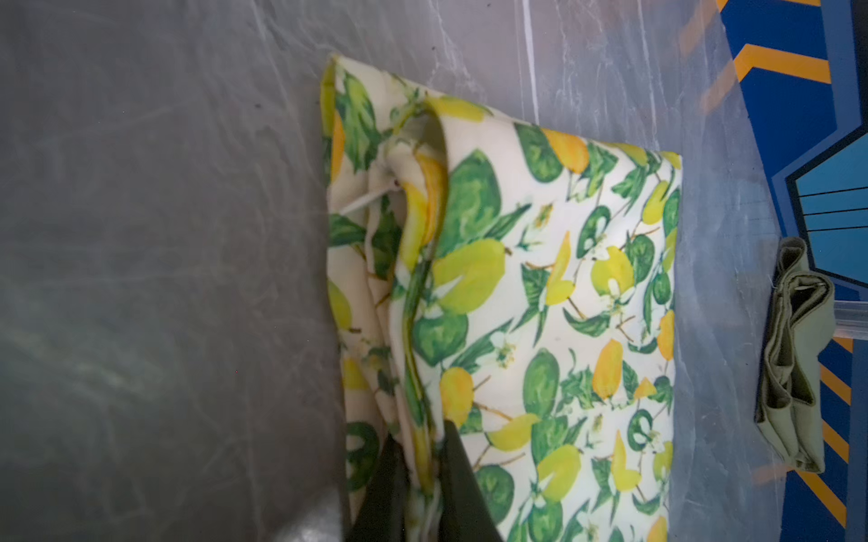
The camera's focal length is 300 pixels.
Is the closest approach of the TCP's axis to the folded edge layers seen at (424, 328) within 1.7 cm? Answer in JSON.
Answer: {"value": false}
